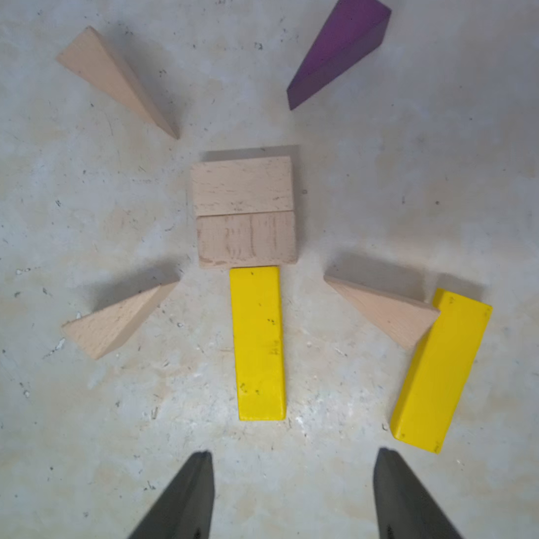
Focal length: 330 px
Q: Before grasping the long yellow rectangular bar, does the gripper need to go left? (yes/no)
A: Yes.
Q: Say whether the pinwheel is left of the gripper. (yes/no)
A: Yes.
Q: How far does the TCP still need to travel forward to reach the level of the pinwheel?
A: Around 117 mm to go.
